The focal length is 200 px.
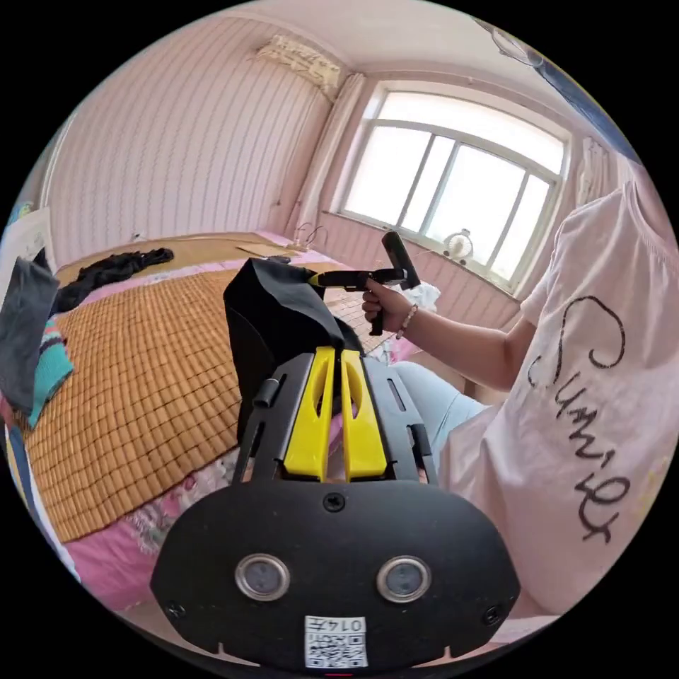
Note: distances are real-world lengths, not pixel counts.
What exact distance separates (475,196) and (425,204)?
1.888 ft

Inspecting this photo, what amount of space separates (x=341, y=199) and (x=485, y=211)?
1.784m

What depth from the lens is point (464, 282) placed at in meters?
1.763

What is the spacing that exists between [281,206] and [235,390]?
265.3 cm

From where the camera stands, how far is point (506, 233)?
4.690ft

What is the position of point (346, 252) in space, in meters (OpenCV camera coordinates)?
(0.044, -1.188, 2.338)

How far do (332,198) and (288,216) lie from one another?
65.2 centimetres

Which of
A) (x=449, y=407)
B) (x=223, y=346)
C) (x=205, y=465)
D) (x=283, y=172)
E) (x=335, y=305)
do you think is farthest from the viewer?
(x=283, y=172)

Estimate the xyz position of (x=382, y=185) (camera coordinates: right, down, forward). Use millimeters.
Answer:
(486, -1981, 1948)

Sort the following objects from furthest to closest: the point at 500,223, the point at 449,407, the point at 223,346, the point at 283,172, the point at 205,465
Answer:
the point at 283,172 > the point at 500,223 > the point at 223,346 > the point at 449,407 > the point at 205,465

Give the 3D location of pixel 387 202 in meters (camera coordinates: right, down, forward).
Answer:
(0.537, -1.741, 2.003)

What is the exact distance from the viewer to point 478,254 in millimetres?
1670

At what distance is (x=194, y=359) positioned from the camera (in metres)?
0.486

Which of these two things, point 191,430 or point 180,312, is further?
point 180,312

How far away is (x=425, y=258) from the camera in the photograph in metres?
1.900

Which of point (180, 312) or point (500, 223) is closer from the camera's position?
point (180, 312)

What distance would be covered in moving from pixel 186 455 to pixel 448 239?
8.096ft

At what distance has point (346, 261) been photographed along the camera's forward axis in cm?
235.4

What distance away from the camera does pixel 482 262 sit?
1.672 m

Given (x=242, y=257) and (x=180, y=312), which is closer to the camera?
(x=180, y=312)

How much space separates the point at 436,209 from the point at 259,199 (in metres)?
2.049

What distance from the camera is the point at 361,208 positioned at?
86.82 inches

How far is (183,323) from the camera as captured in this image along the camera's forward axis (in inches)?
22.86
